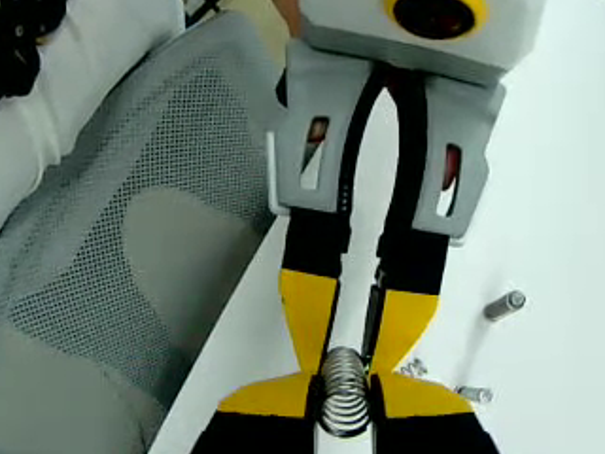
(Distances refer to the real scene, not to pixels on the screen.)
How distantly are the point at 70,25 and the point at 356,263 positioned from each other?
28.5 centimetres

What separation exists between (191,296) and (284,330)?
0.10 m

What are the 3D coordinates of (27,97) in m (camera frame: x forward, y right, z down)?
(0.172, -0.153, -0.065)

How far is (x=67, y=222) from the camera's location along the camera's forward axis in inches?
10.45

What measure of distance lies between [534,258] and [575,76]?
0.27m

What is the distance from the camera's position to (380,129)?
15.44 inches

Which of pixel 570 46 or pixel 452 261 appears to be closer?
pixel 452 261

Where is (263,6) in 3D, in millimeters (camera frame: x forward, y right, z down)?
(1617, -199, -995)

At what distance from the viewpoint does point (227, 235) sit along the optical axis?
38.5cm

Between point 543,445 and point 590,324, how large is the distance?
12.1 cm

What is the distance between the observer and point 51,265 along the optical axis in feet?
0.85

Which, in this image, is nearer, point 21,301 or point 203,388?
point 21,301

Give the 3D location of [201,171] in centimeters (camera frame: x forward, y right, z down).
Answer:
(34.2, -9.0, -4.8)

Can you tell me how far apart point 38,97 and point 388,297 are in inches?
8.12

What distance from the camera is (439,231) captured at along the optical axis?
141 mm

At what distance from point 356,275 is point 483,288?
11.3 centimetres

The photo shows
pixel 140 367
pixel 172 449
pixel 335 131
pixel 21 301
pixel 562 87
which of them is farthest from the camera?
pixel 562 87

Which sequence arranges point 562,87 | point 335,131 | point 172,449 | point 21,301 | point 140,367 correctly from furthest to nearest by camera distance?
1. point 562,87
2. point 140,367
3. point 172,449
4. point 21,301
5. point 335,131

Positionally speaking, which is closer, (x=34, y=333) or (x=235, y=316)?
(x=34, y=333)

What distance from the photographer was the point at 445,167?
14.1 cm

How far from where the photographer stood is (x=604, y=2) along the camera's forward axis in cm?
45.0

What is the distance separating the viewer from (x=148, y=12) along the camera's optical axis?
0.25m

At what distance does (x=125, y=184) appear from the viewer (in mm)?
296
